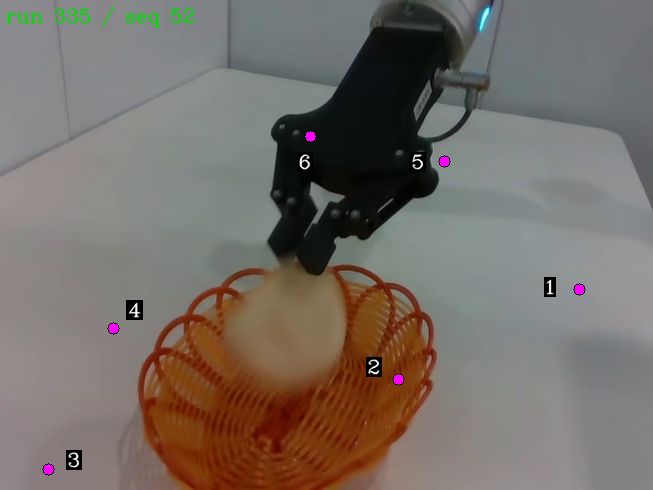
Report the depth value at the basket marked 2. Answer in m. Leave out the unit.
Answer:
0.353
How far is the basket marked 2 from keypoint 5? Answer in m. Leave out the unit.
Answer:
0.411
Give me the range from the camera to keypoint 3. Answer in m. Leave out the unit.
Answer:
0.316
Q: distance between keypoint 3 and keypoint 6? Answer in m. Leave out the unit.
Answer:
0.213
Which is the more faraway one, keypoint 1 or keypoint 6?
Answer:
keypoint 1
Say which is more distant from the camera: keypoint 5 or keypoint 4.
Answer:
keypoint 5
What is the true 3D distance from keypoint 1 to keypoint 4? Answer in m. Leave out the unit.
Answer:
0.356
